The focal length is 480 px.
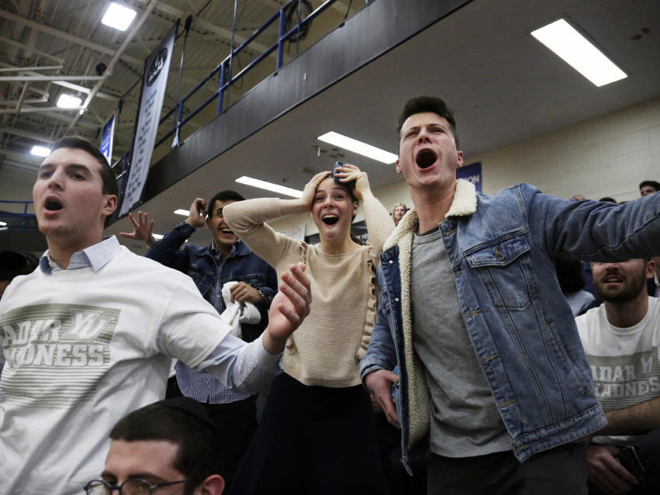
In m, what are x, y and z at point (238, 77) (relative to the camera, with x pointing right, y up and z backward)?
(-1.40, 2.61, -7.37)

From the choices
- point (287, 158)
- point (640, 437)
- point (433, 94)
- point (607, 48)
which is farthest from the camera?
point (287, 158)

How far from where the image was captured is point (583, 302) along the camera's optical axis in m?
2.69

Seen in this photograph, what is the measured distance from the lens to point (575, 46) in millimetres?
4402

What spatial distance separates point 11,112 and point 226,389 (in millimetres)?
12326

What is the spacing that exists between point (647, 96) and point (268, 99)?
14.6 feet

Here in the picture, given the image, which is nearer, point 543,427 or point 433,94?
point 543,427

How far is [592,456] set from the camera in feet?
6.26

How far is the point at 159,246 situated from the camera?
3.02 m

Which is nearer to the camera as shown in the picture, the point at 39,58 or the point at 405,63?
the point at 405,63

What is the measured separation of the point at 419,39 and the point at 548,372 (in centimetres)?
378

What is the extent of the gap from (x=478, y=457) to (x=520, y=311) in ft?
1.43

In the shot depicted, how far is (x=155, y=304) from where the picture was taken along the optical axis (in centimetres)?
151

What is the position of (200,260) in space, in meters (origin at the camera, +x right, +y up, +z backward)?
(-0.82, -0.08, -3.05)

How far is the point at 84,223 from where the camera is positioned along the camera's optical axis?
1.71 meters

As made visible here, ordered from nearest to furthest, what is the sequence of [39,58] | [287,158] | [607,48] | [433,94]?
[607,48] → [433,94] → [287,158] → [39,58]

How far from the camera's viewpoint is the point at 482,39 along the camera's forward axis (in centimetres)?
433

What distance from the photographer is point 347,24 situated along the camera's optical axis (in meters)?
5.06

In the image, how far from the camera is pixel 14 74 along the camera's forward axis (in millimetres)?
11640

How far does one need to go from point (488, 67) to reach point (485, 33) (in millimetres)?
580

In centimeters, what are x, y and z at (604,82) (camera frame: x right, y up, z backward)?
(289, 173, -501)

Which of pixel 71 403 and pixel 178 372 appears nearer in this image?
pixel 71 403

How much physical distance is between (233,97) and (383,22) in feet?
31.4
